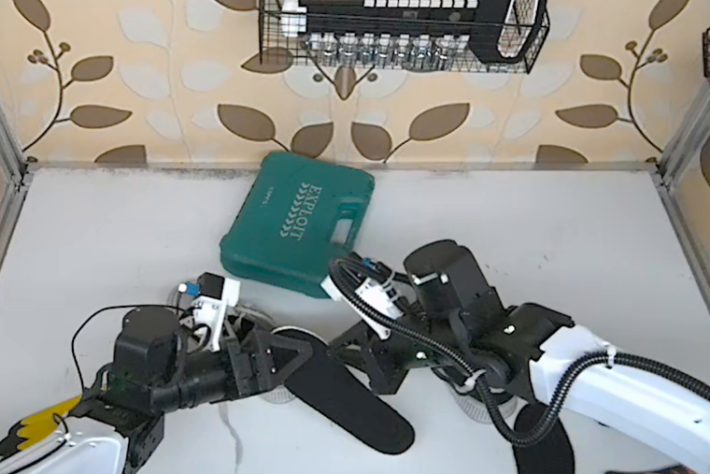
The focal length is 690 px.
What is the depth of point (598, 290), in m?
1.067
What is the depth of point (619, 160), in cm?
125.5
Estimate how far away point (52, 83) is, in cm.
113.4
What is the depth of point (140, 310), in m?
0.711
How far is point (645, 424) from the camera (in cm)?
52.2
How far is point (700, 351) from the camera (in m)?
1.003
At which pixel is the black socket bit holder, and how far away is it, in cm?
(504, 19), 85.8 cm
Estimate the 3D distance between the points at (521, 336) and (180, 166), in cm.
77.9
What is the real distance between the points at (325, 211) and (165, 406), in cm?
47.7
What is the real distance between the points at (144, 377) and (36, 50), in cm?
64.4
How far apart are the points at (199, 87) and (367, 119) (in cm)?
29.5
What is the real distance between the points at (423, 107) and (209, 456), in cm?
66.0
